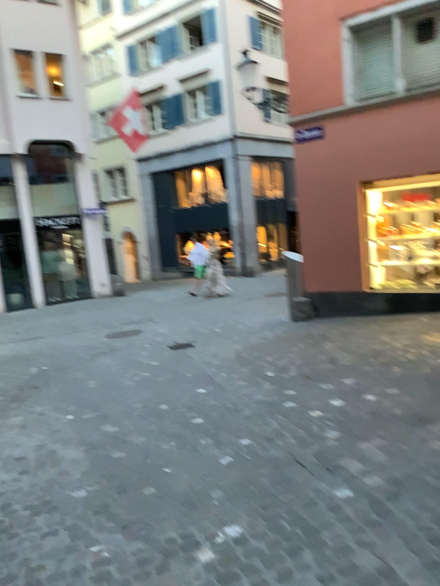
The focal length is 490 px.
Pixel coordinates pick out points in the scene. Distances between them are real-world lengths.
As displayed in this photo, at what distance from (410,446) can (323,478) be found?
0.73 metres

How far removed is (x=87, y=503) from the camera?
2.92 meters

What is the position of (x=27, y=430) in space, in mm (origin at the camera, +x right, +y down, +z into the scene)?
(-1716, 1290, 4359)

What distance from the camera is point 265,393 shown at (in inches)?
189

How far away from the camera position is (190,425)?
412 centimetres

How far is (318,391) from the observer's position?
4715mm

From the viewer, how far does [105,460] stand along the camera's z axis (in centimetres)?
355

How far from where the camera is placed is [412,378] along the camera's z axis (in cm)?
478

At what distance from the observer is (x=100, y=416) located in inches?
179

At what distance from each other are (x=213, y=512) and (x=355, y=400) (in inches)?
82.0

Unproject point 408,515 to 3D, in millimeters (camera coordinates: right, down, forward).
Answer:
(955, 1157, 2459)

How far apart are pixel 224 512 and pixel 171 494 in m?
0.42

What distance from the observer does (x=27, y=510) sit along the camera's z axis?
290 centimetres

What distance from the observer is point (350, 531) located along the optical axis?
2.37m

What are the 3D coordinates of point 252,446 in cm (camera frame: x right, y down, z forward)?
(24, 118, 358)
